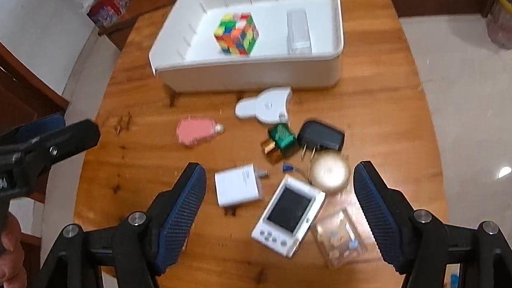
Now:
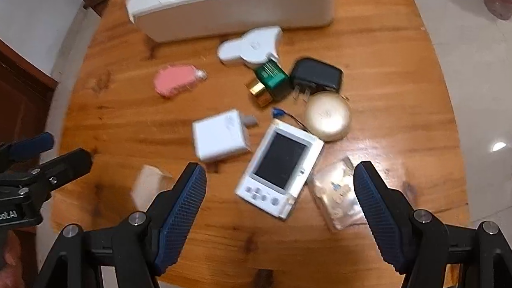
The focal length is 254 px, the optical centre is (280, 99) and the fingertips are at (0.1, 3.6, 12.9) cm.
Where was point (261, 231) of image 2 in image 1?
[270, 266]
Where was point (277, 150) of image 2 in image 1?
[286, 202]
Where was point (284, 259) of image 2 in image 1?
out of view
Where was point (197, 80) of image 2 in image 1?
[216, 133]
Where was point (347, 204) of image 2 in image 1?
[343, 247]
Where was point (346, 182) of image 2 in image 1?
[343, 230]
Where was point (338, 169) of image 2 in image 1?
[337, 218]
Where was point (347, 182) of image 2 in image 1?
[343, 230]
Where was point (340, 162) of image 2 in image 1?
[339, 212]
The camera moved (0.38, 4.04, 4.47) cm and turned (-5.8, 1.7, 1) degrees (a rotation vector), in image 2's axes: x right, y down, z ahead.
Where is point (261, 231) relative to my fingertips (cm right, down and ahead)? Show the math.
Match in image 1: (270, 266)
Lens distortion: too large to triangulate
Depth by eye ≈ 23.7 cm
Right of the camera ≈ -2.0 cm
Down from the camera ≈ 13.7 cm
Offset = (right, down, depth) - fingertips = (-2.0, 13.7, 23.7) - (0.1, 3.6, 12.9) = (-2.1, 10.1, 10.8) cm
Is that point where the fingertips would close? no
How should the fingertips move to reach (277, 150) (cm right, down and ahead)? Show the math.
Match in image 1: (286, 202)
Lens distortion: too large to triangulate
Depth by eye ≈ 24.6 cm
Right of the camera ≈ -0.4 cm
Down from the camera ≈ 5.1 cm
Offset = (right, down, depth) - fingertips = (-0.4, 5.1, 24.6) - (0.1, 3.6, 12.9) = (-0.5, 1.5, 11.7) cm
Is that point where the fingertips would close? no
